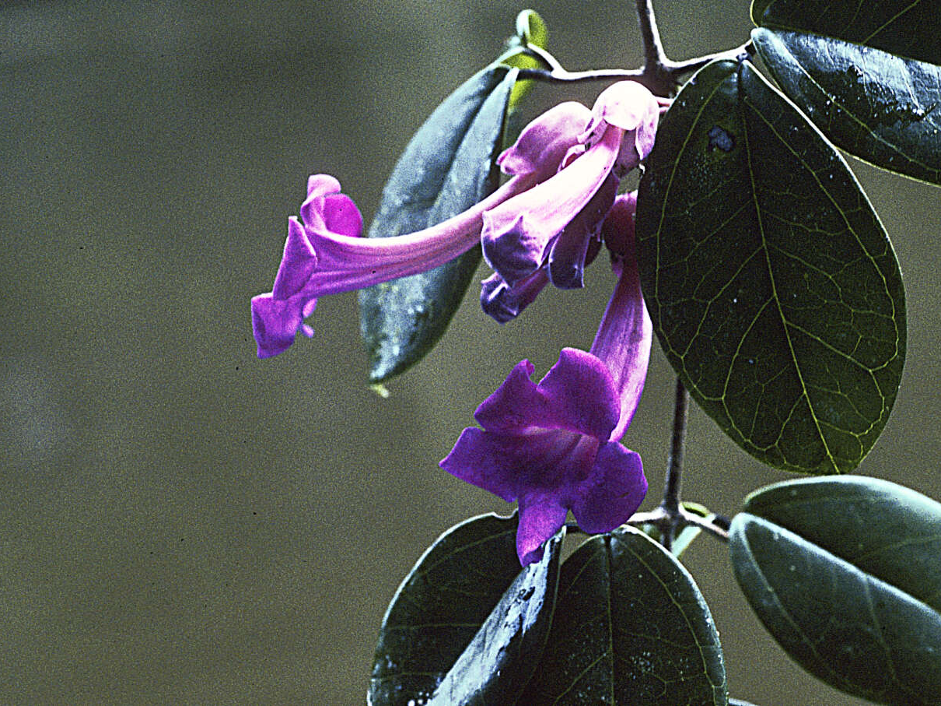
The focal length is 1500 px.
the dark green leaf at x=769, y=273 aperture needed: 1.5 in.
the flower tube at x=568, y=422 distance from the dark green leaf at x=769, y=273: 1.6 in.
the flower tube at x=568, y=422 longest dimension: 2.3 in.
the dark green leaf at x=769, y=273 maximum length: 2.7 in.
